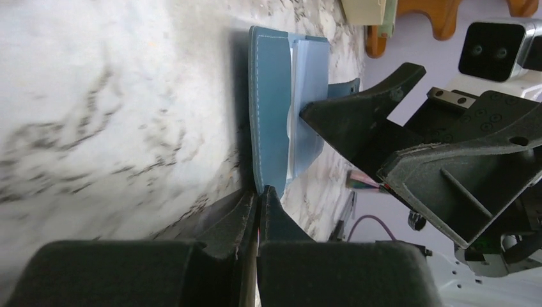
**Question:** Straight-line distance, the surface at (293, 169) to the surface at (483, 146)?
**Answer:** Roughly 4.4in.

**Question:** From the camera's point of view, which is nearer: the surface at (231, 85) or the surface at (483, 146)?
**Answer:** The surface at (231, 85).

**Question:** Relative to the camera, is the surface at (293, 169) nearer than the surface at (502, 261)? True or false?
**Answer:** True.

**Question:** From the camera, how far is the surface at (268, 125)?
**Answer:** Roughly 5.6in.

**Question:** Does the surface at (388, 47) appear deeper in the image than the surface at (371, 238)? True or false?
**Answer:** False.

